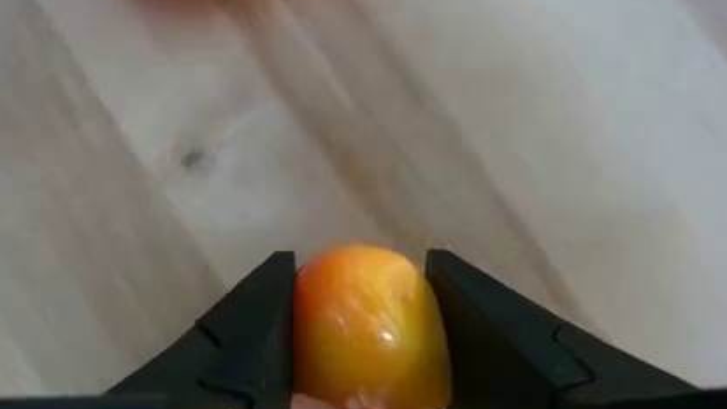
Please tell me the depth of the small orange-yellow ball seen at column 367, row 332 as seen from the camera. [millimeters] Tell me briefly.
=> Depth: 85 mm.
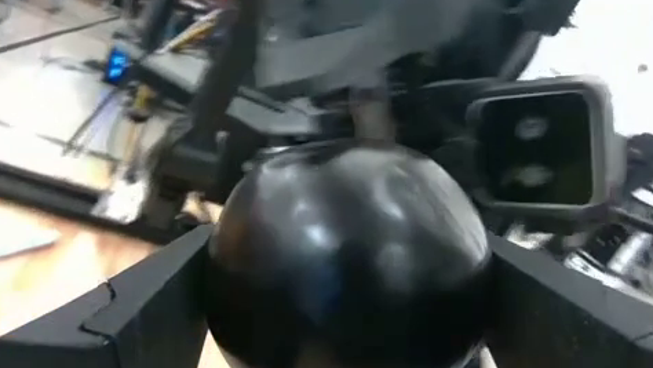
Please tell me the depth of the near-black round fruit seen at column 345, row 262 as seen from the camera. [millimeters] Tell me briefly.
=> Depth: 76 mm.
